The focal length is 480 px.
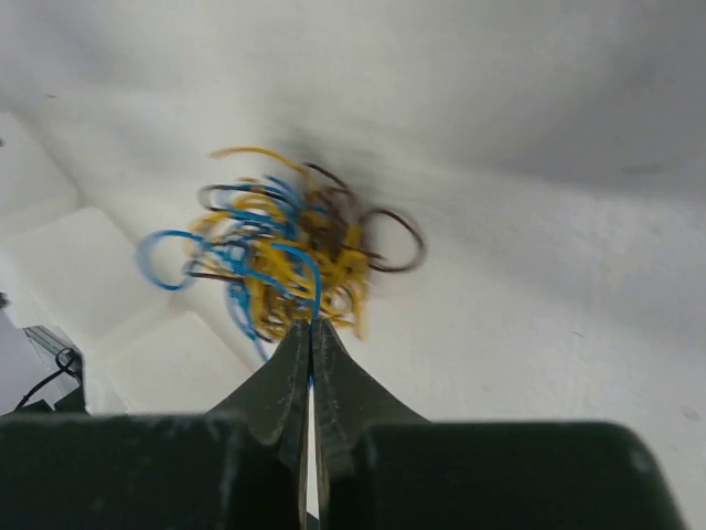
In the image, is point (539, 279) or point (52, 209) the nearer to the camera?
point (539, 279)

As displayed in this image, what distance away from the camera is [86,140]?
1.081 ft

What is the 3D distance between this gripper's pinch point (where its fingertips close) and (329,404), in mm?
70

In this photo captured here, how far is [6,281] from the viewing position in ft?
1.209

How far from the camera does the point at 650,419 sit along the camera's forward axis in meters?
0.183

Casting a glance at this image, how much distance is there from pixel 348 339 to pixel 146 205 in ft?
0.584

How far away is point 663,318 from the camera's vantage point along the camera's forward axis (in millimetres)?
163

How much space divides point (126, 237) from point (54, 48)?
142mm

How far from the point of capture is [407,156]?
0.186m

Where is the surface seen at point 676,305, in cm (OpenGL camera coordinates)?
(10.2, -1.3, -15.8)

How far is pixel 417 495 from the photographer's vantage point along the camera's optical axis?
2.9 cm

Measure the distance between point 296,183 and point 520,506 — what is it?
209 mm

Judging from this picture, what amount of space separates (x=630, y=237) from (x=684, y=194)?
0.063 ft

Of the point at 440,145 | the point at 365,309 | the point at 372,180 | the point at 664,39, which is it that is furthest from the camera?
the point at 365,309

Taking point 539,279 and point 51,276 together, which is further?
point 51,276

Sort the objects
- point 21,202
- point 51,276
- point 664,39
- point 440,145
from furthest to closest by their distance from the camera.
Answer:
point 21,202, point 51,276, point 440,145, point 664,39

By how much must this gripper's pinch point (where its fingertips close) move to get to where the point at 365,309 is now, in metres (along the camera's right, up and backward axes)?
(0.020, -0.005, -0.095)

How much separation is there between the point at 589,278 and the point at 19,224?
369 millimetres

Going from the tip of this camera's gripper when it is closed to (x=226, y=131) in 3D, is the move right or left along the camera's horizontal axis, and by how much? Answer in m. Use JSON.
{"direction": "left", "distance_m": 0.051}

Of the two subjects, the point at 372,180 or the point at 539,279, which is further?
the point at 372,180

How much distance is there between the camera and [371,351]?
10.14 inches

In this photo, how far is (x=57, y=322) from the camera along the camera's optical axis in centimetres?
30.8

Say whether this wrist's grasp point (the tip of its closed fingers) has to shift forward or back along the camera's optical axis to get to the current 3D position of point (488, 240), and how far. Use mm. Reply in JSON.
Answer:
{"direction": "forward", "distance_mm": 36}

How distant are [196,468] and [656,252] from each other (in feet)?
0.534

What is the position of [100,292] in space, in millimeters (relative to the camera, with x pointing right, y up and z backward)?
(-185, -19, -330)

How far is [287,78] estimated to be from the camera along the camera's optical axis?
0.199 m

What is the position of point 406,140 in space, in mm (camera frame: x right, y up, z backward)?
(20, 48, -183)
